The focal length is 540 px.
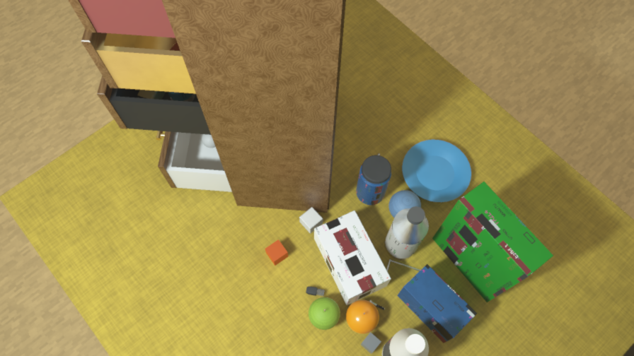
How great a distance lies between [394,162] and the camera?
1206 mm

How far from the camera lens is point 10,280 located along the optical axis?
6.594ft

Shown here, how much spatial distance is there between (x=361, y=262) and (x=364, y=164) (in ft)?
0.629

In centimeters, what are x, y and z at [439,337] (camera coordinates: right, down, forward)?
(23.8, 30.9, 104.3)

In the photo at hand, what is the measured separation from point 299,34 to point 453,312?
620 mm

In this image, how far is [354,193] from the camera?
3.853 ft

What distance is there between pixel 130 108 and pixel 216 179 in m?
0.285

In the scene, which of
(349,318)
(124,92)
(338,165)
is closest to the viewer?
(124,92)

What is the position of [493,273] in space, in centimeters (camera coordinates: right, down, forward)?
(32.0, 17.3, 97.7)

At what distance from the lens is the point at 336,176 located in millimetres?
1191

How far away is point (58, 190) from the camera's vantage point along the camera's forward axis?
3.847 feet

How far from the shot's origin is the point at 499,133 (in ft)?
4.059

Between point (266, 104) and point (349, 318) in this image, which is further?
point (349, 318)

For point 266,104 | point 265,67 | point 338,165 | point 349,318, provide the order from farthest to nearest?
point 338,165
point 349,318
point 266,104
point 265,67

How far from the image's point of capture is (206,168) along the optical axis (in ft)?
3.858

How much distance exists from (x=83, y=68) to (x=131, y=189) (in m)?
1.460

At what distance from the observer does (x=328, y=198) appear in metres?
1.098

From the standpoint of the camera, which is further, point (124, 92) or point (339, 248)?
point (339, 248)

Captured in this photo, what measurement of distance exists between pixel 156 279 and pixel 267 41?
2.135ft

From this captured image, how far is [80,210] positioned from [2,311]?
111.3 cm

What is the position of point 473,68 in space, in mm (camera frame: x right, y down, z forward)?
(699, -488, 2403)

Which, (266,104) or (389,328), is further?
(389,328)

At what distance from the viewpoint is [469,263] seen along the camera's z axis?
1.045 metres
